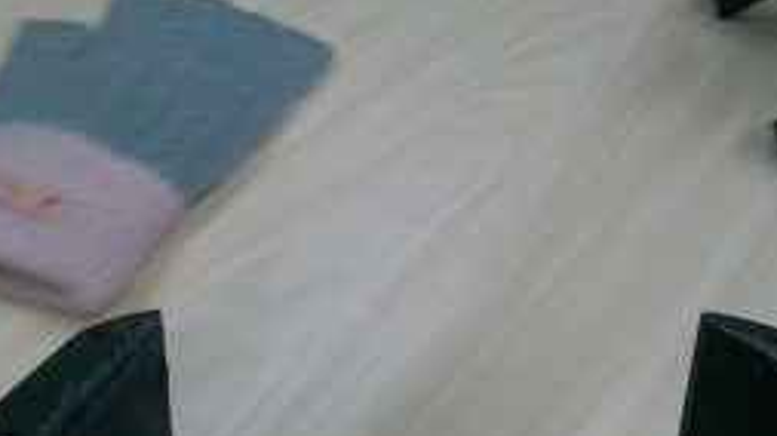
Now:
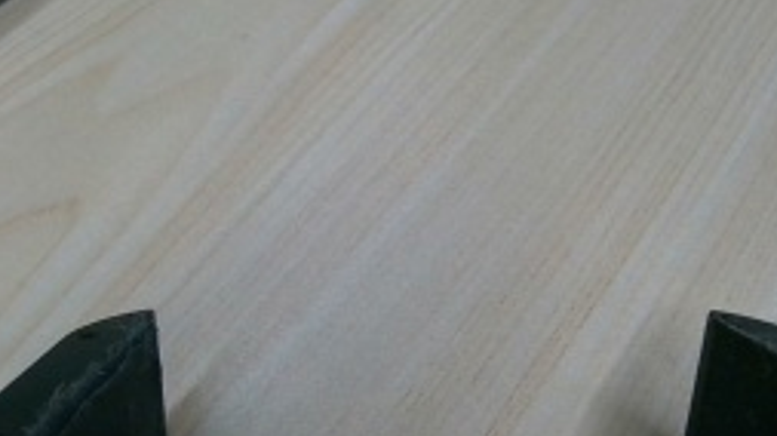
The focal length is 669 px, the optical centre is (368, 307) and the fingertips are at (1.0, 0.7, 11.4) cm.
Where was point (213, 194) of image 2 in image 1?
[341, 361]
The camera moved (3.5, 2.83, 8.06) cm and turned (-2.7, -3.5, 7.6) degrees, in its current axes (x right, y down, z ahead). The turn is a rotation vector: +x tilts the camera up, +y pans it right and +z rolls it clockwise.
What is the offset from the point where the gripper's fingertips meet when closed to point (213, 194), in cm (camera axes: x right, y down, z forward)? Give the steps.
In image 1: (341, 361)
Lens distortion: small
With the camera's turn undone = (341, 361) rotated by (2.7, 3.5, -7.6) degrees = (387, 330)
Parallax in x = 387 - 213 = 174 px
Pixels from centre = 387 - 368 = 19 px
Depth = (focal length * move right - pixels from centre * move ahead) / parallax = (669 * 3.5 - 19 * 8.06) / 174 = (2341.5 - 153.14) / 174 = 2188.36 / 174 = 12.6 cm
Right of the camera = (x - centre x) * depth / focal length = (213 - 368) * 12.6 / 669 = -2.9 cm
Down from the camera = (y - centre y) * depth / focal length = (194 - 307) * 12.6 / 669 = -2.1 cm
Offset = (right, down, depth) - fingertips = (-2.9, -2.1, 12.6) - (1.0, 0.7, 11.4) = (-3.9, -2.8, 1.2) cm
If I closed now, would that point be between the fingertips? no
